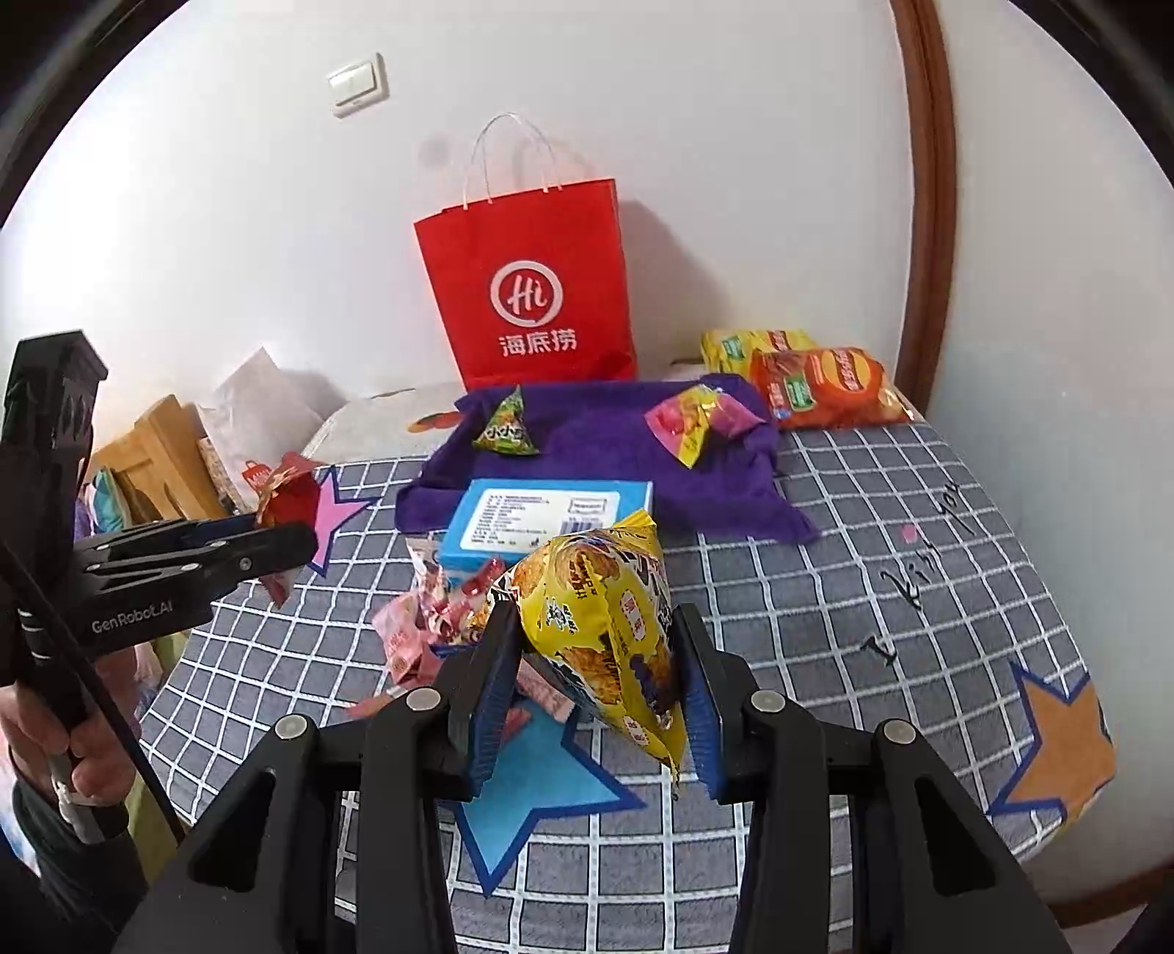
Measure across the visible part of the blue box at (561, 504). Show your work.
Real span: about 16.4 cm
Endpoints: (445, 534), (647, 482)
Span in the image = sqrt((647 - 445)^2 + (534 - 482)^2) = 209 px
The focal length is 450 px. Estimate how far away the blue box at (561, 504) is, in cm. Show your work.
Distance from the camera = focal length * real span / span in the image = 450 * 16.4 / 209 = 35.3 cm
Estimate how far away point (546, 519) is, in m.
0.336
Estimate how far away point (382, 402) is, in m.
0.668
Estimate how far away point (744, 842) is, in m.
0.197
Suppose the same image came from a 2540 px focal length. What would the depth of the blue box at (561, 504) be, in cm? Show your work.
Distance from the camera = focal length * real span / span in the image = 2540 * 16.4 / 209 = 199.3 cm
